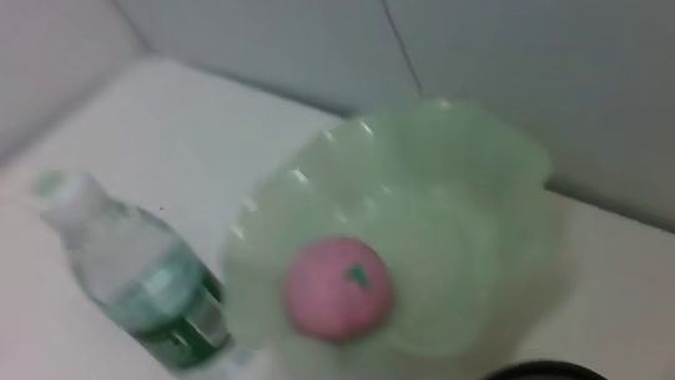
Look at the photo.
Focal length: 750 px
Q1. What is the longest measurement of the bottle?
A1. about 150 millimeters

Q2. Would a 23 millimeters slot accommodate the bottle widthwise?
A2. no

